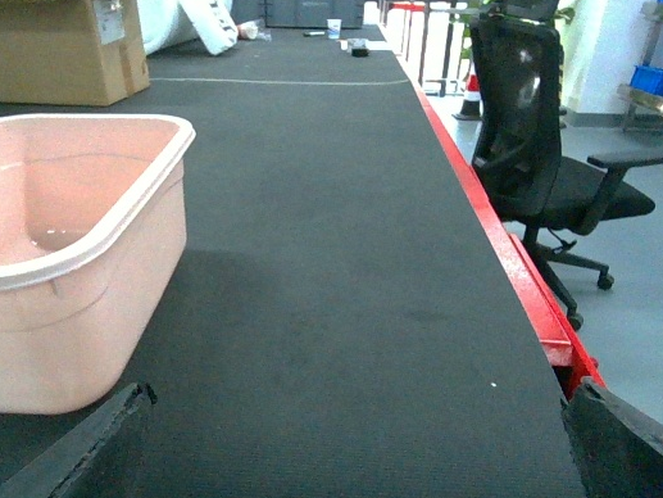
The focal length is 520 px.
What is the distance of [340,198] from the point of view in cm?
76.5

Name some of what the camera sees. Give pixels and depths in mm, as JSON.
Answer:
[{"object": "box", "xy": [33, 297], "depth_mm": 284}, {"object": "office chair", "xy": [539, 143], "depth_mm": 1705}]

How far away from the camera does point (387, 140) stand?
3.389 feet

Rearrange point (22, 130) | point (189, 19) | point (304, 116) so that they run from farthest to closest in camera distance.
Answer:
point (189, 19) > point (304, 116) > point (22, 130)

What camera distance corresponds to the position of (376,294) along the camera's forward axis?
52.9 centimetres

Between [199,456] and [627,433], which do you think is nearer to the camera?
[627,433]

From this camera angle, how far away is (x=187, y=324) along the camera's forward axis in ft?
1.542

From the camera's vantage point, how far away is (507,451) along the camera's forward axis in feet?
1.177

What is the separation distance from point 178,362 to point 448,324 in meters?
0.249

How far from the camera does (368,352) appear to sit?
0.444 metres

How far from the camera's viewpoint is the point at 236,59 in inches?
75.88

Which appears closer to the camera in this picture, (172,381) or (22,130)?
(172,381)

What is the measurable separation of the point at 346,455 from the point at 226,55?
6.365 feet

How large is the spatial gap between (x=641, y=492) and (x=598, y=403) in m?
0.015

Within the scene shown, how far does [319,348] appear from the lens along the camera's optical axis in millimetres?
447

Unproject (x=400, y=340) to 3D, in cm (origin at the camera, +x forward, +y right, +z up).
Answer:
(46.1, 6.2, -8.3)

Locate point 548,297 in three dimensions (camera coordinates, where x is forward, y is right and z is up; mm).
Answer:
(529, 221, -50)

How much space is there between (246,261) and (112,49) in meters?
0.928
